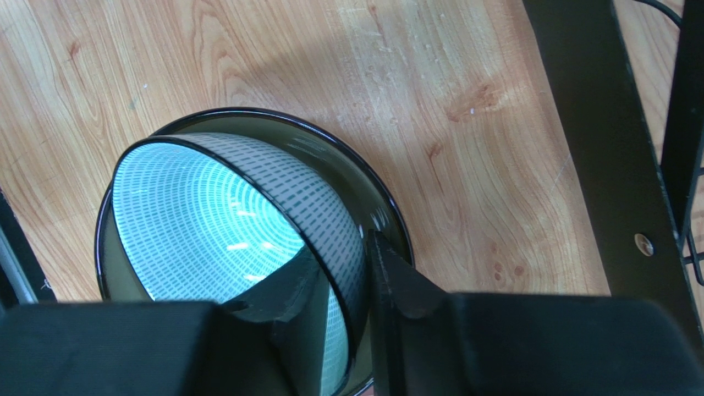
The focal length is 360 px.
For the next grasp on the pale teal bowl @ (215, 240), shift left or shift right?
Hmm, left.

